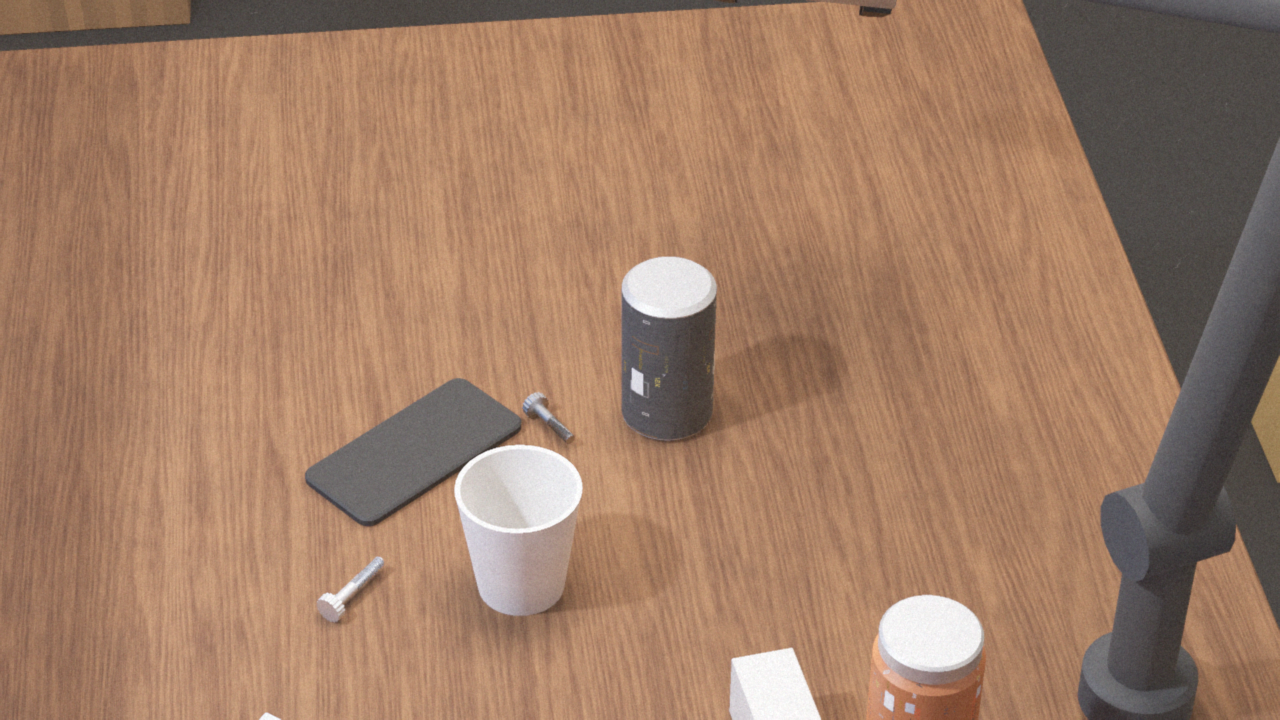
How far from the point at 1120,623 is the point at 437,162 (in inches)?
29.71

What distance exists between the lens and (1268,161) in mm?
3495

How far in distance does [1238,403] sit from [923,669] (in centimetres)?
24.1

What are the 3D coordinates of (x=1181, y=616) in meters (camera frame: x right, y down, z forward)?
(0.335, 0.159, 1.685)

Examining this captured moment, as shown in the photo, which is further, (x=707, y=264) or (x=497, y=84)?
(x=497, y=84)

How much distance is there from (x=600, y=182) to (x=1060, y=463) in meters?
0.466

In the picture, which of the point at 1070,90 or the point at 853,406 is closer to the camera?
the point at 853,406

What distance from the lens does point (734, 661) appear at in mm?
1716

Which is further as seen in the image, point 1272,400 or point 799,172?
point 1272,400

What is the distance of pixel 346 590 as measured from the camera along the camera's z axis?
5.949ft

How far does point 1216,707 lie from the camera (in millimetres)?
1757

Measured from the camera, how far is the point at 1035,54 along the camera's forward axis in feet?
7.619

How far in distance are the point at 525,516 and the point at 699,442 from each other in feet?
0.553

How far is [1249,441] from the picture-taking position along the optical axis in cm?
308.8

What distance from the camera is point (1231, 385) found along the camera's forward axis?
1514 millimetres

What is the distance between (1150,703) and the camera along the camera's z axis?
5.619 feet

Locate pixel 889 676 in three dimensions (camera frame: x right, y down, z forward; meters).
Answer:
(0.148, 0.188, 1.612)
